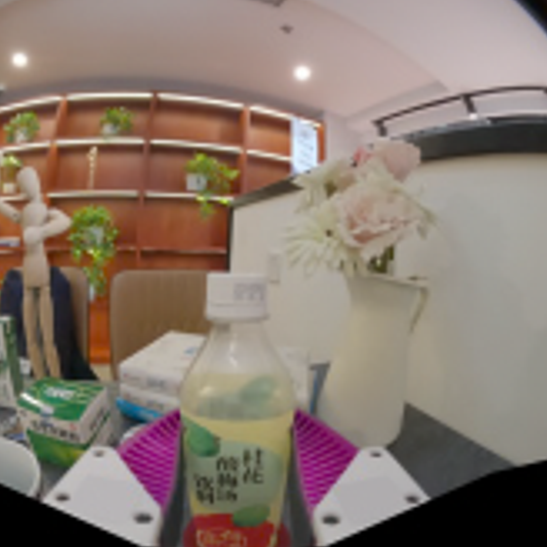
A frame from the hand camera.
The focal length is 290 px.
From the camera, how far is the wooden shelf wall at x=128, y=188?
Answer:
around 2.033 metres
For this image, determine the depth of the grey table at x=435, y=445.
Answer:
around 0.297 metres
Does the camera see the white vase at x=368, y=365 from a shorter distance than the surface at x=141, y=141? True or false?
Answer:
true
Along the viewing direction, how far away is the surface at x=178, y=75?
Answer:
around 1.885 metres
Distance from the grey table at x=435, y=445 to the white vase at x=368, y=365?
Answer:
around 0.178 metres
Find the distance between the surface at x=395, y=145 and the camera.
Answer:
around 0.331 metres
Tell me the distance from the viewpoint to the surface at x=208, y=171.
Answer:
around 2.135 metres
